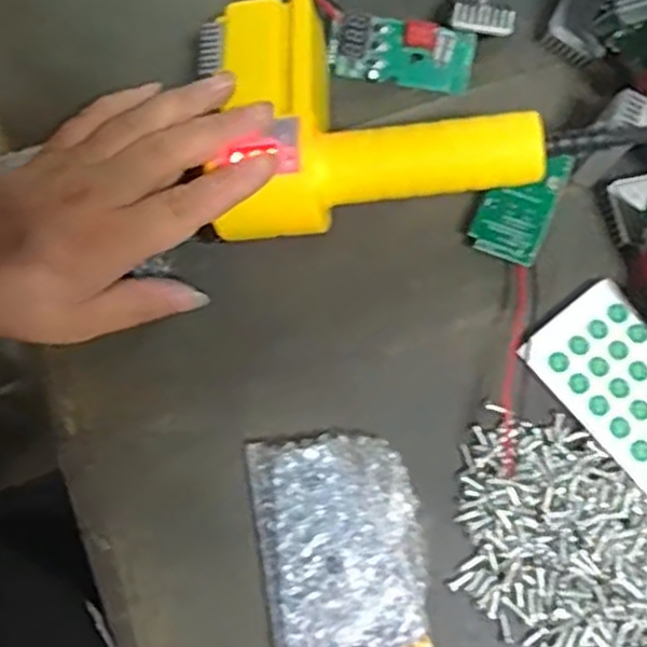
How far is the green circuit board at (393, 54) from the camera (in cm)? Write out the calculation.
Opposite edges: (328, 38), (473, 62)
Actual size ≈ 7.9 cm
Size in pixels = √((473 − 328)² + (62 − 38)²) = 147 px
Focal length ≈ 780 px
Depth = focal length × actual size / size in pixels = 780 × 7.9 / 147 = 41.9 cm
